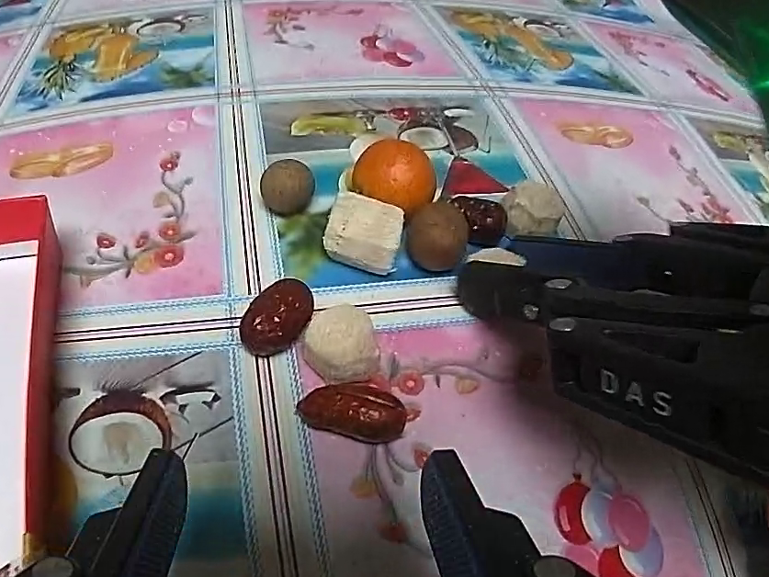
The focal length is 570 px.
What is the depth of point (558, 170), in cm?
25.9
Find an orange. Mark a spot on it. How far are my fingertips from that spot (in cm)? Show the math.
Where the fingertips would meet: pixel (303, 462), depth ≈ 13.1 cm
Orange: pixel (393, 172), depth ≈ 20.9 cm
Forward = object depth - fingertip depth = 20.9 - 13.1 = 7.8 cm
Right of the fingertips ≈ 3.4 cm
Down from the fingertips ≈ -8.9 cm
Straight-line distance = √(forward² + right² + down²) = √(7.8² + 3.4² + (-8.9)²) = 12.3 cm
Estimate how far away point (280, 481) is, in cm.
16.2
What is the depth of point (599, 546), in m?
0.15
